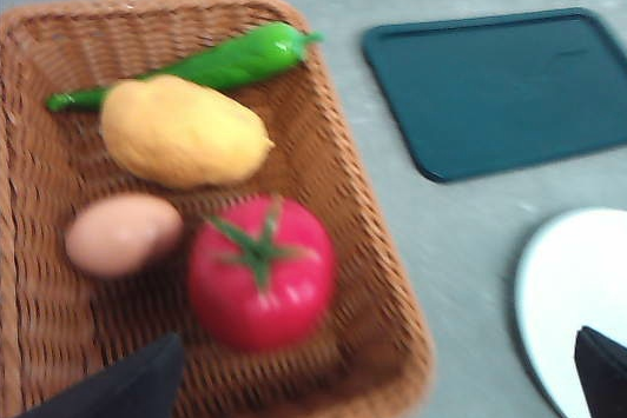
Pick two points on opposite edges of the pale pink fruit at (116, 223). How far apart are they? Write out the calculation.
Actual span ≈ 4.2 cm
Edges: (102, 199), (142, 266)
Apparent span = √((142 − 102)² + (266 − 199)²) = 78 px
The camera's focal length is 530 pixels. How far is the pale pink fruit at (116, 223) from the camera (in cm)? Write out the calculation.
Depth = focal length × actual span / apparent span = 530 × 4.2 / 78 = 28.5 cm
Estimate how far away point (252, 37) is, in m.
0.35
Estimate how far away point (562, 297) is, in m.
0.38
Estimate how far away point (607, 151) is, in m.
0.47
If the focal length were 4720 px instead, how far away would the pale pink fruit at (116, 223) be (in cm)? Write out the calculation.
Depth = focal length × actual span / apparent span = 4720 × 4.2 / 78 = 254.2 cm
